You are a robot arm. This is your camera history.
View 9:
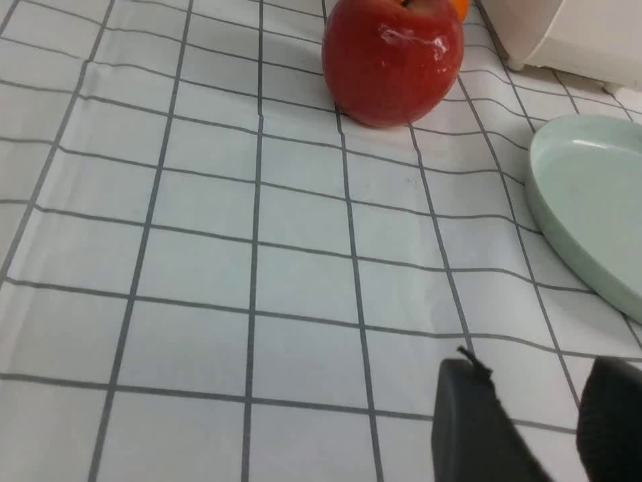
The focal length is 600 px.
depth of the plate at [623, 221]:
345 mm
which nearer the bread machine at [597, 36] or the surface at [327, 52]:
the surface at [327, 52]
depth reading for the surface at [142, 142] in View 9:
273 mm
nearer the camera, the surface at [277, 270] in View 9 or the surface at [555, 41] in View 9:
the surface at [277, 270] in View 9
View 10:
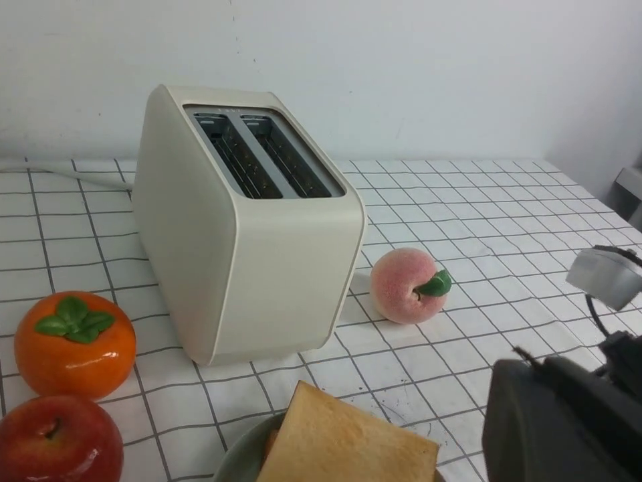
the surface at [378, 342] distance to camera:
588 mm
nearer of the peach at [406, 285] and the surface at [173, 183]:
the surface at [173, 183]
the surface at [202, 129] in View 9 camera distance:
290 mm
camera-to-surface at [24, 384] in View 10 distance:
422 mm
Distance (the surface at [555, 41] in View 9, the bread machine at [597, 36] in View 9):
28 mm
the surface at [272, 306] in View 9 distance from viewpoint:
234 mm
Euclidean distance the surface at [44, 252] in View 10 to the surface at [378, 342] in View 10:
325 mm
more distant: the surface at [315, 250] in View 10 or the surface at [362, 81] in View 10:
the surface at [362, 81] in View 10
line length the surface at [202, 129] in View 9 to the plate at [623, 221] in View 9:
236 mm
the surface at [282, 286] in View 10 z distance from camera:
439 mm
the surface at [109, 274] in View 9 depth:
222 mm
